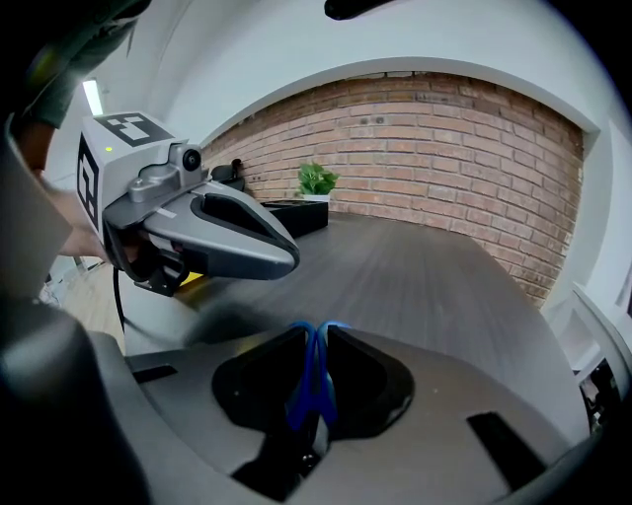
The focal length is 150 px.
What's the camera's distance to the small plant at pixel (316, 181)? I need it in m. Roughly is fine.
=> Approx. 0.51 meters.
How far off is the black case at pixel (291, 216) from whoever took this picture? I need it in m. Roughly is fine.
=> Approx. 0.36 meters.
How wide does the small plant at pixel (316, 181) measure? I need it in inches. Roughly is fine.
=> Approx. 6 inches.
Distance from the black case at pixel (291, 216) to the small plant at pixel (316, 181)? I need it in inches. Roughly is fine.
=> Approx. 9 inches.
